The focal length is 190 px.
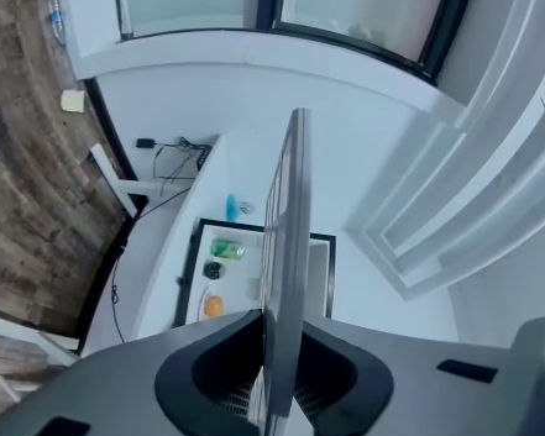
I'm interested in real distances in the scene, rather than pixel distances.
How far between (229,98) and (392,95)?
0.700 m

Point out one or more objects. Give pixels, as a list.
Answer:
- shelf (284,272)

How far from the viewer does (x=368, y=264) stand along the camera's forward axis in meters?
1.197

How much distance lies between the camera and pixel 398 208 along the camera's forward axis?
1150mm

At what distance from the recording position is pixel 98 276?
2.927 ft

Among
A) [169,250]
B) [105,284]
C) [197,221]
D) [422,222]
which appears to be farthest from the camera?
[422,222]

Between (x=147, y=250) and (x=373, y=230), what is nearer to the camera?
(x=147, y=250)

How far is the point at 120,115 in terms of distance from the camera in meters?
0.743

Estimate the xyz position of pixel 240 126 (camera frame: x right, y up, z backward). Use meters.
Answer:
(-0.149, 0.428, -0.813)

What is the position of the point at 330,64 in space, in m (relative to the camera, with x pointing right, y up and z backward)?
(0.224, 0.588, -0.583)

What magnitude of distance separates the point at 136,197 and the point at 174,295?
96.3cm

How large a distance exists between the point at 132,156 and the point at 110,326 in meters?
1.010

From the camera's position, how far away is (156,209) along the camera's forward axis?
117.4cm

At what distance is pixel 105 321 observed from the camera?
766 millimetres

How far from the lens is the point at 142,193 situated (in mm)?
956

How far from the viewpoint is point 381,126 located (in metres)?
0.761

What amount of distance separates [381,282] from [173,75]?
5.398 ft

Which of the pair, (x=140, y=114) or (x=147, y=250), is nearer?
(x=140, y=114)
